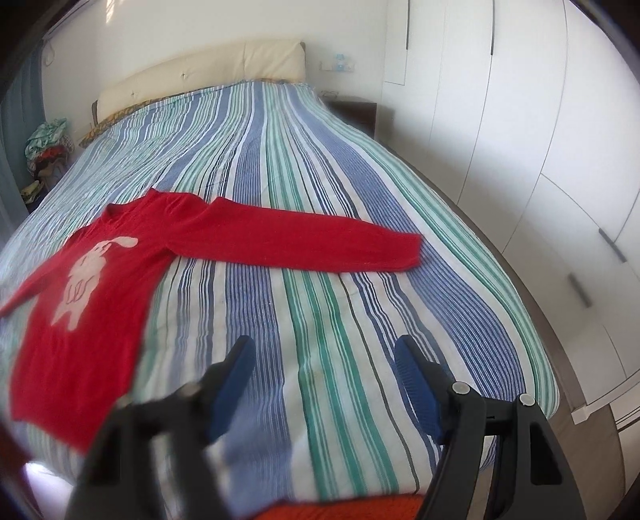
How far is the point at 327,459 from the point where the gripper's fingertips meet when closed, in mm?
88

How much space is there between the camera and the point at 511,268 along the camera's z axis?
32.79 inches

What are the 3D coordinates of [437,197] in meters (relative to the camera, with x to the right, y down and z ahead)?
(0.184, -0.123, 0.349)

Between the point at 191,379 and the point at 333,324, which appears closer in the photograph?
the point at 191,379

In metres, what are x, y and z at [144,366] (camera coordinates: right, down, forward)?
(-0.185, 0.095, 0.193)

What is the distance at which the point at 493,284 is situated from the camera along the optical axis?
0.219m

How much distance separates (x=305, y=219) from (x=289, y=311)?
14.8cm

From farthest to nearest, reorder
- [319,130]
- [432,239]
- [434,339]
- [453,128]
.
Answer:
[453,128]
[319,130]
[432,239]
[434,339]

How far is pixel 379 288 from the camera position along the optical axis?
264 millimetres

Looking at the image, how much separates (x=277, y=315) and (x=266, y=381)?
0.070 m

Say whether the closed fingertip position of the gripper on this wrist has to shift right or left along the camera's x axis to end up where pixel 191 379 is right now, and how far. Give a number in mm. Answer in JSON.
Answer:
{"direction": "left", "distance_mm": 121}

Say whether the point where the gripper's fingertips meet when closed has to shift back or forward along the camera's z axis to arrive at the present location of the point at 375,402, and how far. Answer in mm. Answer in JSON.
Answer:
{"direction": "forward", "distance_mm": 36}

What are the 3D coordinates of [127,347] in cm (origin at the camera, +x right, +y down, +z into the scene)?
(-21.4, 8.0, 19.9)

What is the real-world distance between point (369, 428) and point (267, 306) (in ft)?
0.511

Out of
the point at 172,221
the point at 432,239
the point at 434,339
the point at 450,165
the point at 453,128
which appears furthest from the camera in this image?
the point at 450,165

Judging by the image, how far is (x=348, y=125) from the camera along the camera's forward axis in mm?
681

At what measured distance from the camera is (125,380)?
0.174 m

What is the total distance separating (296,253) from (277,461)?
0.226 meters

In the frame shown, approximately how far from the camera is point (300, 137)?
627 mm

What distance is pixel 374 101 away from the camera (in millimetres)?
1637

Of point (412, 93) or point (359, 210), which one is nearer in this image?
point (359, 210)

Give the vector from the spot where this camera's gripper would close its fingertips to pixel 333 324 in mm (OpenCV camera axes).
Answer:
(10, 12, 109)

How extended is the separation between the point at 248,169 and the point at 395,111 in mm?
1584

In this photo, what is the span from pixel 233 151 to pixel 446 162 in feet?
3.683

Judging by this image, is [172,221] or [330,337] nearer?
[330,337]

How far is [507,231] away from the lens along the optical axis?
2.711 ft

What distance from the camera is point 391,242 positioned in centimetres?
30.2
